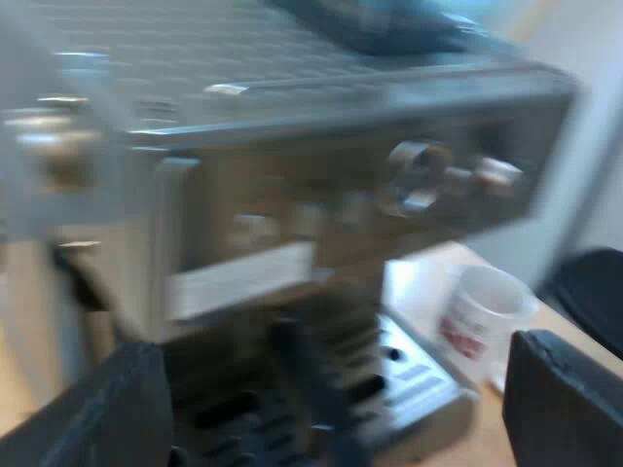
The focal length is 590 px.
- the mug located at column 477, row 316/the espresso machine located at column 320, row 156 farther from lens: The mug
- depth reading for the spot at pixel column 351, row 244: 11.9 inches
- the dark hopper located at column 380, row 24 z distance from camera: 13.1 inches
